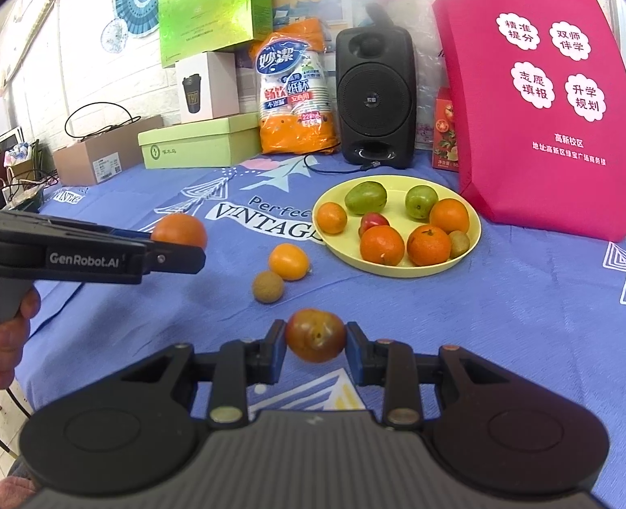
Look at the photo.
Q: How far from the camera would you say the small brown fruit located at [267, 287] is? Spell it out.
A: twenty-four centimetres
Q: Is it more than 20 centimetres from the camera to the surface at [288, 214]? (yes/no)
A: yes
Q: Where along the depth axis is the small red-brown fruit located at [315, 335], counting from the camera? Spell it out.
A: thirteen centimetres
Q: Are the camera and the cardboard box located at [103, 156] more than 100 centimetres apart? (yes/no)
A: no
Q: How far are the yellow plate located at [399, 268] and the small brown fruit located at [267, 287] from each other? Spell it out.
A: eleven centimetres
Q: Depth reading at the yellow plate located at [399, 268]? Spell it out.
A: twenty-five centimetres
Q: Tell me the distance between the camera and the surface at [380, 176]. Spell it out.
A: thirty-eight centimetres
